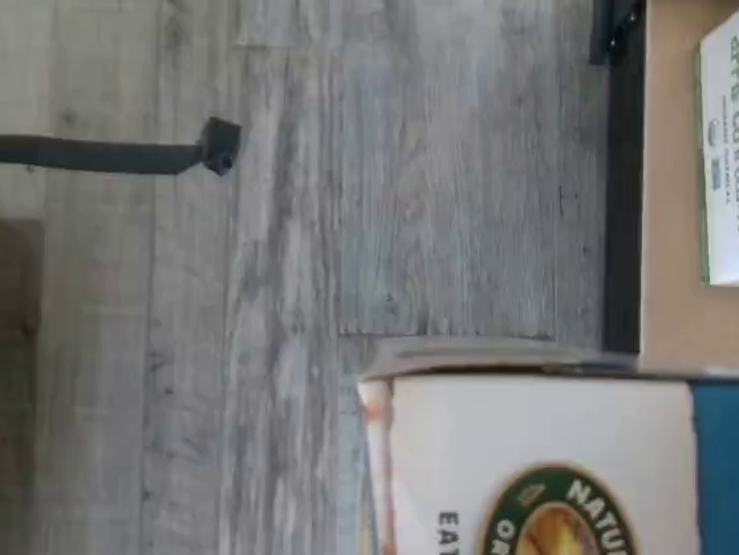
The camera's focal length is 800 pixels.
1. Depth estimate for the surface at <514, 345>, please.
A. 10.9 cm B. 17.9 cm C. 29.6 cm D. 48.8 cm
D
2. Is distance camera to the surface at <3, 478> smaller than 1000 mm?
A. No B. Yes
B
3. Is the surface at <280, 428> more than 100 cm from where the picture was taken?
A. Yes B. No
B
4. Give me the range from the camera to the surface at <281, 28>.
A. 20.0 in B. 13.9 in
A
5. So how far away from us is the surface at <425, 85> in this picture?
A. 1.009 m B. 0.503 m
B
